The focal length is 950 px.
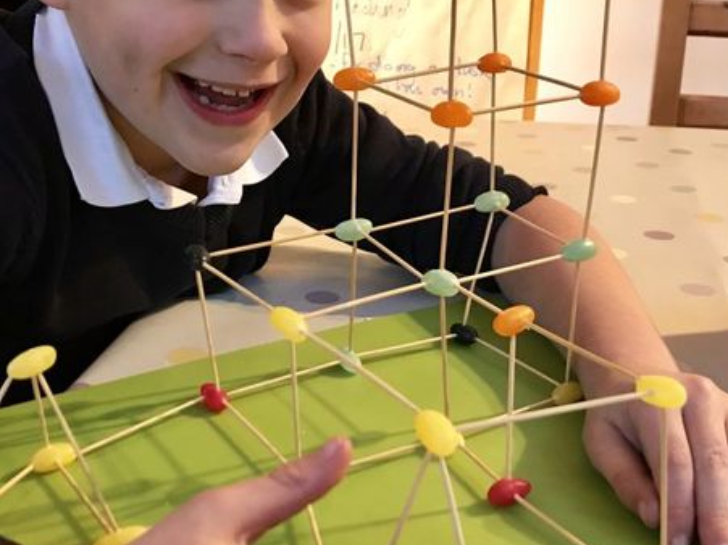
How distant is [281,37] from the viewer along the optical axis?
599 millimetres

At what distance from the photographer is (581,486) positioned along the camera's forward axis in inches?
19.5

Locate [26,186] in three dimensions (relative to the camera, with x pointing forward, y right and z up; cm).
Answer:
(61, -22, 6)

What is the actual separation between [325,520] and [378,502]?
3cm

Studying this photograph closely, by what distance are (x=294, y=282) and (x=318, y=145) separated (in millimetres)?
167

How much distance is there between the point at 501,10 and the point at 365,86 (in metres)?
2.28

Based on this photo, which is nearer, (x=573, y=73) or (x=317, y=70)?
(x=317, y=70)

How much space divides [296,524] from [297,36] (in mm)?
329

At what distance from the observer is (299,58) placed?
0.66 meters

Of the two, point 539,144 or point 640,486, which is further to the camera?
point 539,144

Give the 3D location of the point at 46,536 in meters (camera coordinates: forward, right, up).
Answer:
(0.43, -0.15, -0.12)

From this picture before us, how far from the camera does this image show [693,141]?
1151 millimetres

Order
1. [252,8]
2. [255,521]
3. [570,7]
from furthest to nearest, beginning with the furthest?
1. [570,7]
2. [252,8]
3. [255,521]

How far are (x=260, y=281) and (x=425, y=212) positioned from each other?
169 mm

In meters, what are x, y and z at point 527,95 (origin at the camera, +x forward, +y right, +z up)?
(2.63, 0.44, 0.47)

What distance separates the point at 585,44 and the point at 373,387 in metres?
2.30

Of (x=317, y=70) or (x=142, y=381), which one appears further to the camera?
(x=317, y=70)

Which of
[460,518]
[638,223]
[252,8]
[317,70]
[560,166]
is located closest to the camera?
[460,518]

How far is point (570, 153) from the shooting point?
110 cm

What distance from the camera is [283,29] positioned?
611 millimetres

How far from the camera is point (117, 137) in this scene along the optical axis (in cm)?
69

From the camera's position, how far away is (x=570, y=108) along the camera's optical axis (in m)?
2.66

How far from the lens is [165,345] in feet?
2.16
